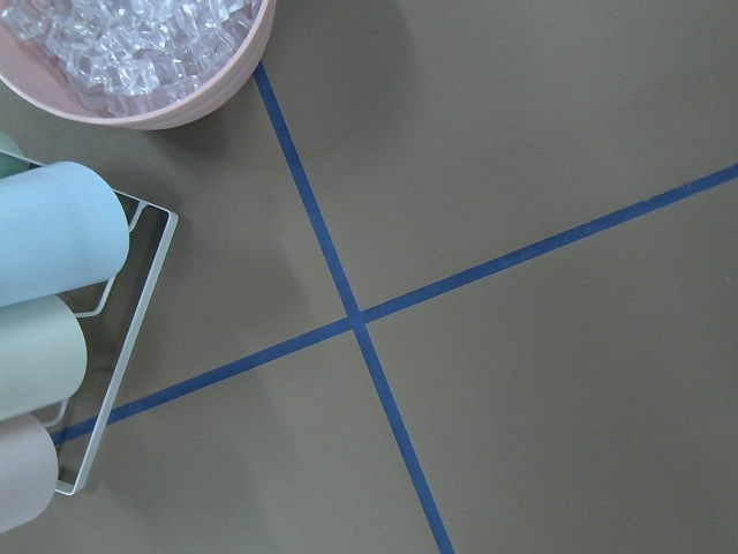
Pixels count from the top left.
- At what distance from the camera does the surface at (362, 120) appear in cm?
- 40.6 centimetres
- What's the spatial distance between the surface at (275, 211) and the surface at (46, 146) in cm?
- 18.8 centimetres
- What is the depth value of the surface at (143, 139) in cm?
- 41.4 centimetres
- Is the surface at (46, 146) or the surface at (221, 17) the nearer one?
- the surface at (221, 17)
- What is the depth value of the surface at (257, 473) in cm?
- 40.3 centimetres
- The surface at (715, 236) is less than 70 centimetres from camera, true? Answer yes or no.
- yes
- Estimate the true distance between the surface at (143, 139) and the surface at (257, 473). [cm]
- 27.0 centimetres
